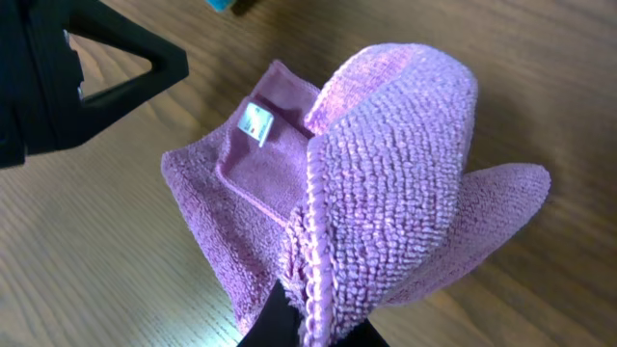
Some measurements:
<question>Check: the point at (x=168, y=260) nearer than 7 inches to camera?</question>
<answer>no</answer>
<question>Please report the distance between the lens and the point at (x=263, y=185). A rough figure will do. Write numbers in words.</question>
<answer>eight inches</answer>
<question>Compute the depth of the point at (x=530, y=243) in camera coordinates. A rough figure will do. Write numbers in words.</question>
<answer>seven inches</answer>
